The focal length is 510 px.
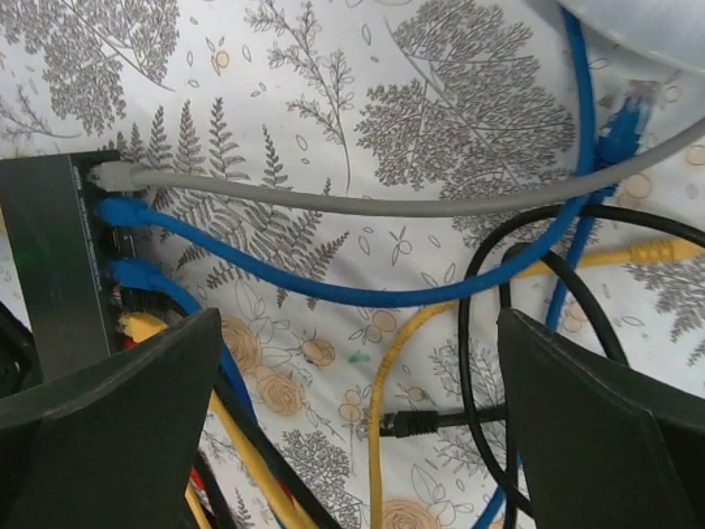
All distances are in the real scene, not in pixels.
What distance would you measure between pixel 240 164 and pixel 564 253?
16.6 centimetres

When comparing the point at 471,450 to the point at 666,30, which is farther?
the point at 471,450

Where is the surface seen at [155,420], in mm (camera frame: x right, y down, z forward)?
(-39, 31, 102)

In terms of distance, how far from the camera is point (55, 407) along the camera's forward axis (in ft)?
0.254

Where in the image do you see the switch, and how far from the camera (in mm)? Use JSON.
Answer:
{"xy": [55, 262], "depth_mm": 265}

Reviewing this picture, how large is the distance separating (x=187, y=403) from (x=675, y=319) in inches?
8.03

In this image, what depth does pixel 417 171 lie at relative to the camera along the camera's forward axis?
23.8 cm

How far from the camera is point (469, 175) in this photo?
0.231 m

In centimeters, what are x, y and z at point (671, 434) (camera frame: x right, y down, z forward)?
(4.1, 2.2, 6.4)

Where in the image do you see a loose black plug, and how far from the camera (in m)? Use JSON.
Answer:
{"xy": [415, 425], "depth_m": 0.267}

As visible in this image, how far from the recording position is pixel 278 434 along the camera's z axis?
0.310 metres

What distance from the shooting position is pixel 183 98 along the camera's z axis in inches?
10.58

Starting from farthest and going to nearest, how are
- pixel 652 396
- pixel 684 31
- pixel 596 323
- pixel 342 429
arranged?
pixel 342 429 > pixel 596 323 > pixel 684 31 > pixel 652 396

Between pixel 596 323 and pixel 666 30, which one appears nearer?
pixel 666 30

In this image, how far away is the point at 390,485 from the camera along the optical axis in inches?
11.51

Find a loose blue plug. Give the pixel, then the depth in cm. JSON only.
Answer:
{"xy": [623, 130], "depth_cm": 18.3}

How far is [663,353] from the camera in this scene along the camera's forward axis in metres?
0.224

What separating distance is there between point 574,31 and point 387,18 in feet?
0.258

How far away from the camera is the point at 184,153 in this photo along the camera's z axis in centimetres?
27.8

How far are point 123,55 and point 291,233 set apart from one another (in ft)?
0.438
